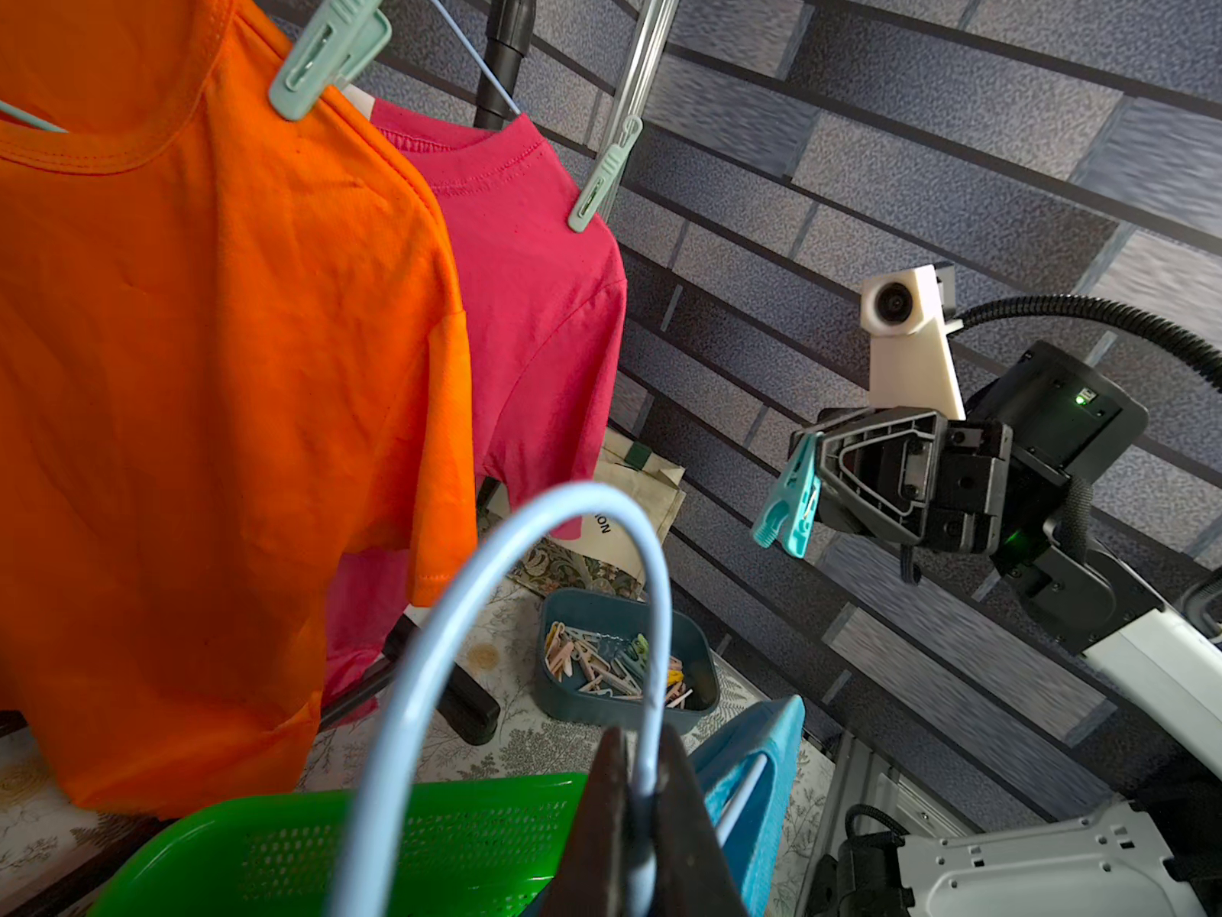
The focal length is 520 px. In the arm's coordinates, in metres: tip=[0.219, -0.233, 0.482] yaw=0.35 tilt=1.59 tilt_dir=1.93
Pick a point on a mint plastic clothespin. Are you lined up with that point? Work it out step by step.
Mint plastic clothespin: pixel (790, 504)
Spot straight below the gripper: (633, 747)
Gap right in the image ≈ 0.077 m
Gap up in the image ≈ 0.134 m
Image right, in the arm's axes = (cos(yaw), sin(yaw)) = (cos(0.35), sin(0.35)) = (0.939, 0.343)
Image up, in the arm's axes = (-sin(yaw), cos(yaw)) = (-0.343, 0.939)
Move = gap right × image right + gap up × image up = 0.077 × (0.939, 0.343) + 0.134 × (-0.343, 0.939) = (0.026, 0.152) m
Goal = tip + move = (0.219, -0.233) + (0.026, 0.152) = (0.245, -0.081) m
Distance to move = √(0.026² + 0.152²) = 0.154 m
Lined up (within 0.02 m)? 0.154 ≥ 0.02, so no
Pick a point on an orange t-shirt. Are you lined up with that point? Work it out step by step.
Orange t-shirt: pixel (184, 377)
Spot straight below the gripper: (633, 747)
Gap right in the image ≈ -0.219 m
Gap up in the image ≈ 0.190 m
Image right, in the arm's axes = (cos(yaw), sin(yaw)) = (cos(0.35), sin(0.35)) = (0.939, 0.343)
Image up, in the arm's axes = (-sin(yaw), cos(yaw)) = (-0.343, 0.939)
Move = gap right × image right + gap up × image up = -0.219 × (0.939, 0.343) + 0.190 × (-0.343, 0.939) = (-0.271, 0.103) m
Goal = tip + move = (0.219, -0.233) + (-0.271, 0.103) = (-0.052, -0.130) m
Distance to move = √((-0.271)² + 0.103²) = 0.290 m
Lined up (within 0.02 m)? 0.290 ≥ 0.02, so no
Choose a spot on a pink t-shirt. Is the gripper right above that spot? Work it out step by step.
Pink t-shirt: pixel (541, 275)
Spot straight below the gripper: (633, 747)
Gap right in the image ≈ -0.075 m
Gap up in the image ≈ 0.323 m
Image right, in the arm's axes = (cos(yaw), sin(yaw)) = (cos(0.35), sin(0.35)) = (0.939, 0.343)
Image up, in the arm's axes = (-sin(yaw), cos(yaw)) = (-0.343, 0.939)
Move = gap right × image right + gap up × image up = -0.075 × (0.939, 0.343) + 0.323 × (-0.343, 0.939) = (-0.181, 0.278) m
Goal = tip + move = (0.219, -0.233) + (-0.181, 0.278) = (0.038, 0.045) m
Distance to move = √((-0.181)² + 0.278²) = 0.332 m
Lined up (within 0.02 m)? 0.332 ≥ 0.02, so no
